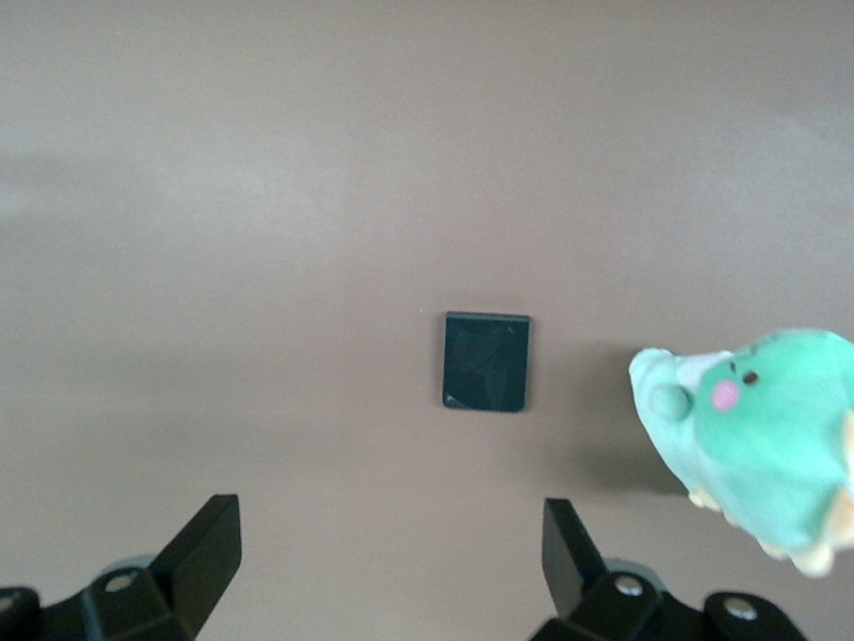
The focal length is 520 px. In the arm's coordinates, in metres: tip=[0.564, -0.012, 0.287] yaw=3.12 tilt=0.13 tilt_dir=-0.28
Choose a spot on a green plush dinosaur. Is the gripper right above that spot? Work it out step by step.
Green plush dinosaur: at (751, 423)
Going straight down, the gripper lands at: (456, 363)
Error right in the picture ≈ 0.171 m
Error up in the picture ≈ -0.006 m
Picture right, in the arm's axes = (cos(yaw), sin(yaw)) = (cos(3.12), sin(3.12)) = (-1.000, 0.022)
Picture up, in the arm's axes = (-sin(yaw), cos(yaw)) = (-0.022, -1.000)
Move = error right × picture right + error up × picture up = 0.171 × (-1.000, 0.022) + (-0.006) × (-0.022, -1.000) = (-0.171, 0.010) m
Target = tip + move = (0.564, -0.012) + (-0.171, 0.010) = (0.393, -0.002) m
Length of the move = √((-0.171)² + 0.010²) = 0.171 m
Lined up (within 0.02 m)? 0.171 ≥ 0.02, so no
